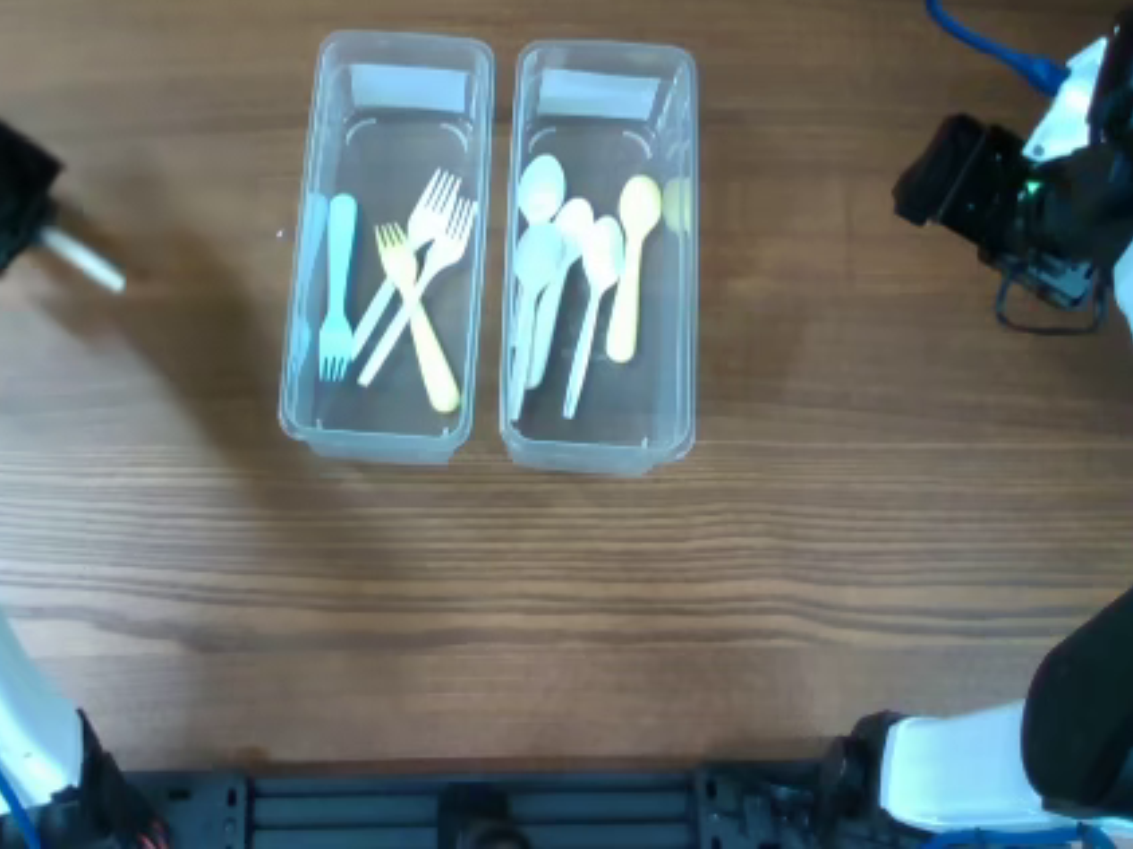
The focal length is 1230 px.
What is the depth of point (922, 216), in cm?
74.0
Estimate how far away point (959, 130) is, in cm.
73.0
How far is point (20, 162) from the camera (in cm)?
84.5
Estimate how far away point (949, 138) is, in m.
0.730
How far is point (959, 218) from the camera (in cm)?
71.4
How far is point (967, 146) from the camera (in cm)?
73.1
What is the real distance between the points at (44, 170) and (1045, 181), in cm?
62.6
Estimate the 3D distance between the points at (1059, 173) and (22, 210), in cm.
64.5
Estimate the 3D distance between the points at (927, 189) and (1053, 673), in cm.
34.3
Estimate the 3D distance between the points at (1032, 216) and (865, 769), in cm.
32.5
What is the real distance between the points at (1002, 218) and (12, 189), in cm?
62.2
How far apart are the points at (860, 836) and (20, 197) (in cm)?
67.7
